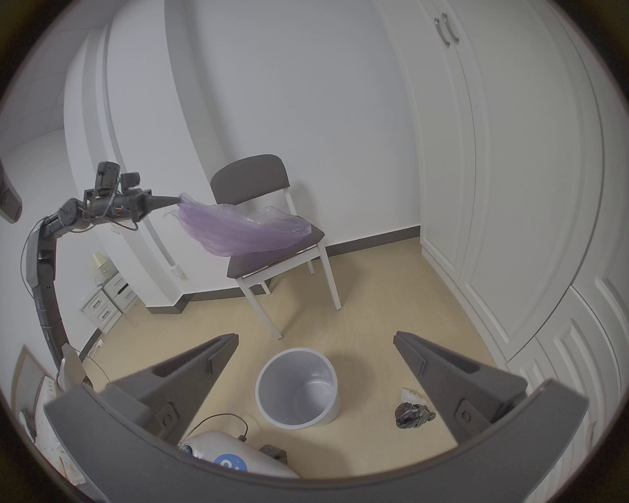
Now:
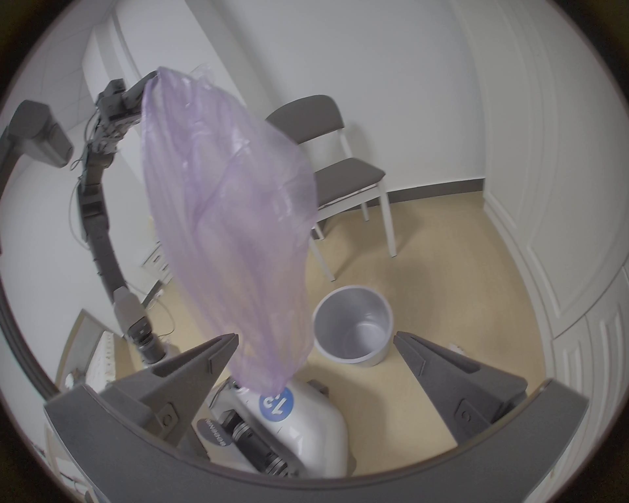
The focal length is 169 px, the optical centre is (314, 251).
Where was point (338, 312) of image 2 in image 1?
[285, 374]
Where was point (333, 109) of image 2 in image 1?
[280, 168]
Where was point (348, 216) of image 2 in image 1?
[293, 271]
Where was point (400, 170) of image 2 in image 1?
[343, 223]
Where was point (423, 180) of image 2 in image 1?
[364, 232]
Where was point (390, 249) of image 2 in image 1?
[335, 302]
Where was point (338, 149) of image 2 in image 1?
[284, 207]
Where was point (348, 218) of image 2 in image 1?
[293, 272]
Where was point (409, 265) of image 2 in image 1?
[354, 316]
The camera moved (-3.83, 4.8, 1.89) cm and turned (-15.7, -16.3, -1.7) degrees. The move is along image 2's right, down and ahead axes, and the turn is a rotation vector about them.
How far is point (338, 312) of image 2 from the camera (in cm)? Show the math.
In image 1: (285, 374)
Lens distortion: too large to triangulate
Estimated depth ~ 56.2 cm
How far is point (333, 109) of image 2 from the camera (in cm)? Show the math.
In image 1: (280, 168)
Lens distortion: too large to triangulate
Estimated depth ~ 65.7 cm
